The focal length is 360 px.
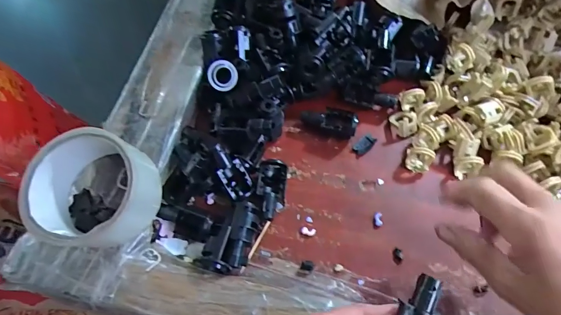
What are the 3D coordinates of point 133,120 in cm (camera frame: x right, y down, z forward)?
(-13.8, -3.5, 34.2)

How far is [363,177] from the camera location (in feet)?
1.119

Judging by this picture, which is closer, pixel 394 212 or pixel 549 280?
pixel 549 280

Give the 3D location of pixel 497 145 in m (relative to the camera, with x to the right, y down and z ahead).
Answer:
(0.204, -0.012, 0.341)

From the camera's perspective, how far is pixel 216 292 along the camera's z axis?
0.923ft

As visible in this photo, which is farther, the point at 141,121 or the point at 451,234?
the point at 141,121

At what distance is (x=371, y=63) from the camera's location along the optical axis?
1.189 feet

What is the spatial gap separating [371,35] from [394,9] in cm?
4.2

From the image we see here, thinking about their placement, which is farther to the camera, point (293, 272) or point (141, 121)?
point (141, 121)

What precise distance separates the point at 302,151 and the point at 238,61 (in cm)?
10.6

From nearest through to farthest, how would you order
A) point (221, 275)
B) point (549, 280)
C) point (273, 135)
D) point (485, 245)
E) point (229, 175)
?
point (549, 280) < point (485, 245) < point (221, 275) < point (229, 175) < point (273, 135)

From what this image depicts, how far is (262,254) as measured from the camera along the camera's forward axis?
12.18 inches

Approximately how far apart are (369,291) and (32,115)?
1.860ft

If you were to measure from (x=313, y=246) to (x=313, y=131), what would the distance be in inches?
4.54

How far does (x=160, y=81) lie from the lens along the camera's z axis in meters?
0.356

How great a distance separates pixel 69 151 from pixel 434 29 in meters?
0.357

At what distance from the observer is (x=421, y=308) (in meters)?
0.211

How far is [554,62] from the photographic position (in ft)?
1.222

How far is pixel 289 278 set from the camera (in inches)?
11.74

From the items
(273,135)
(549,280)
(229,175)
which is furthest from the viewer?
(273,135)

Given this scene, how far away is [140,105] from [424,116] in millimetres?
276

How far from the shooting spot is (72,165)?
1.033 ft

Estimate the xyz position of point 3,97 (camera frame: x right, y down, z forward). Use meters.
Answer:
(-0.401, -0.087, 0.525)
